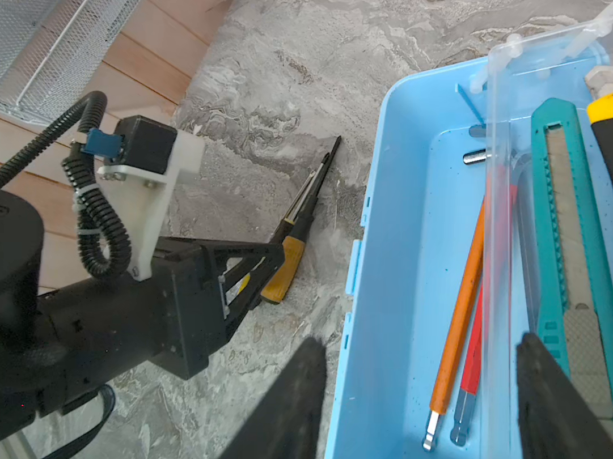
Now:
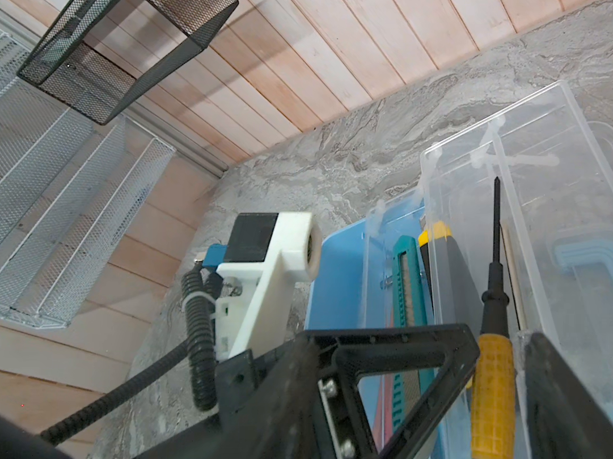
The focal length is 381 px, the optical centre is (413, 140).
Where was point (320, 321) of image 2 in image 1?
[383, 192]
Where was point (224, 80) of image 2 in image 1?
out of view
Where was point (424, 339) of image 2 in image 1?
moved
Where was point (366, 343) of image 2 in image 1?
moved
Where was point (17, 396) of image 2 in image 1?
[14, 190]
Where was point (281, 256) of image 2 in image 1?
moved
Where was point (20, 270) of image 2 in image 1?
out of view
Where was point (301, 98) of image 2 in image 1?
out of view
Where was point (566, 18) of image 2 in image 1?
out of view
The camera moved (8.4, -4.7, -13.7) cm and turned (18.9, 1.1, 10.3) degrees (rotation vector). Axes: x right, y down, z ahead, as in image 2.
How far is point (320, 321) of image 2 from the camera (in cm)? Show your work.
In image 1: (383, 192)
Lens distortion: small, but non-square pixels can throw off triangulation
Depth ≈ 38.3 cm
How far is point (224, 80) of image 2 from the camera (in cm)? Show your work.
In image 1: out of view, so can't triangulate
Depth ≈ 75.5 cm
